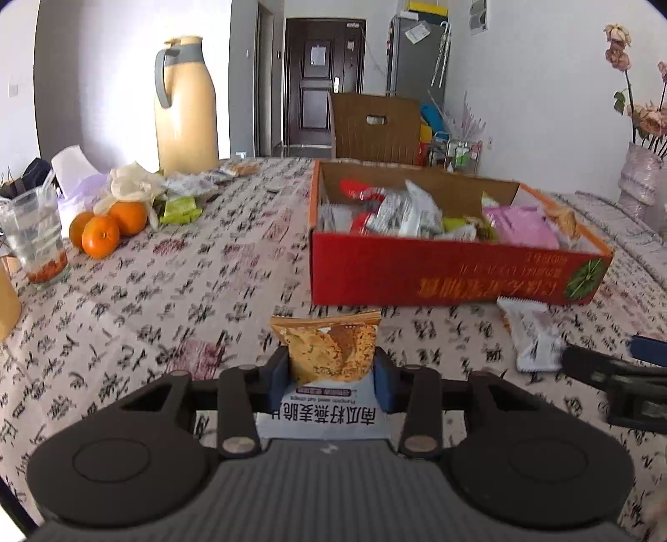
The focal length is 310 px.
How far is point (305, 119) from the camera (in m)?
4.37
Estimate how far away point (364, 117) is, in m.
1.14
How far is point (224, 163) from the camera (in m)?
0.67
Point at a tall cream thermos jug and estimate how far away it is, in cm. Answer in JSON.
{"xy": [186, 121], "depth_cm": 52.6}
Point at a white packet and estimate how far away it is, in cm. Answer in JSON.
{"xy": [536, 337], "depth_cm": 20.7}
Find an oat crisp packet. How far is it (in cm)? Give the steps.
Location: (334, 349)
Edges: (325, 318), (328, 380)
Size in pixels = sqrt((328 - 325)^2 + (380 - 318)^2) = 62 px
True size: about 2.6 cm
Depth = focal length * true size / size in pixels = 310 * 2.6 / 62 = 13.0 cm
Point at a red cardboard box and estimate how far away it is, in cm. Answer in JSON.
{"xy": [355, 269], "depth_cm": 24.0}
